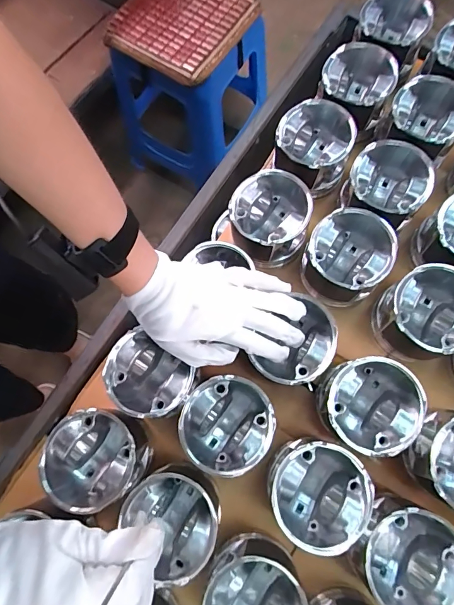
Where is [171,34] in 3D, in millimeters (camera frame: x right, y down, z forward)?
(-125, -600, 875)

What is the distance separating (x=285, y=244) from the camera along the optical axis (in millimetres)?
446

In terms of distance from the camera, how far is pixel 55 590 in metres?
0.226

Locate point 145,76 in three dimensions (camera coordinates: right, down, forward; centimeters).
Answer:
(-19.6, -54.6, 94.4)

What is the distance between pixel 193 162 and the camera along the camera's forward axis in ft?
3.739

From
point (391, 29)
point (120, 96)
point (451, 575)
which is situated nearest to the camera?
point (451, 575)

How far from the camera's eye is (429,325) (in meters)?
0.438

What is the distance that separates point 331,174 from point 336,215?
0.072m

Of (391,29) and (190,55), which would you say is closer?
(391,29)

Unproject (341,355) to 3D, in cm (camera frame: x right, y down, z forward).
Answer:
(13.8, 6.4, 47.1)

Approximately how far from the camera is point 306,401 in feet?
1.530

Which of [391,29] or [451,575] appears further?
[391,29]

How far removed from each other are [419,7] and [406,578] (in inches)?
25.56

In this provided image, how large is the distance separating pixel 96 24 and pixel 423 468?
51.52 inches

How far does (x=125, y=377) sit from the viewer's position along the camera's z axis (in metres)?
0.416

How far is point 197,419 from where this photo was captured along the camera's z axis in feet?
1.304

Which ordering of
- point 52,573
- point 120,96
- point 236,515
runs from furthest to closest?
1. point 120,96
2. point 236,515
3. point 52,573

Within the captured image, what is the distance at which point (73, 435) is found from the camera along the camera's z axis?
0.394m

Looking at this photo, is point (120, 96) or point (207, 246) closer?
point (207, 246)

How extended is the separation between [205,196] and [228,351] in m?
0.239

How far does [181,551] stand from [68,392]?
222 mm

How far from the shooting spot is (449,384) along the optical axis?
45.2 centimetres

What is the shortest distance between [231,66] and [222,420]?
2.658 ft
